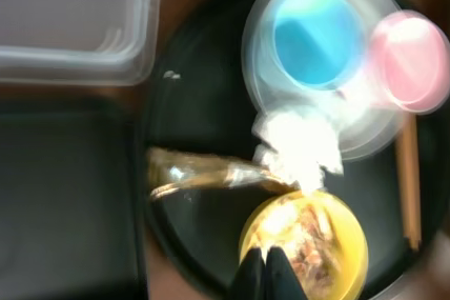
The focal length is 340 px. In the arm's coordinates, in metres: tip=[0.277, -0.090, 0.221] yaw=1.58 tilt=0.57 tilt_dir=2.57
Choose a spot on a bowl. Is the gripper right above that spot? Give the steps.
Bowl: at (348, 254)
Where the gripper would land: (186, 183)
Gap right in the picture ≈ 0.143 m
Gap up in the picture ≈ -0.065 m
Picture right, in the arm's axes = (cos(yaw), sin(yaw)) = (cos(1.58), sin(1.58)) = (-0.009, 1.000)
Picture up, in the arm's axes = (-sin(yaw), cos(yaw)) = (-1.000, -0.009)
Move = gap right × picture right + gap up × picture up = 0.143 × (-0.009, 1.000) + (-0.065) × (-1.000, -0.009) = (0.064, 0.144) m
New position = tip + move = (0.277, -0.090) + (0.064, 0.144) = (0.341, 0.054) m
Distance to move = √(0.064² + 0.144²) = 0.158 m
Lined up (within 0.02 m)? 0.158 ≥ 0.02, so no
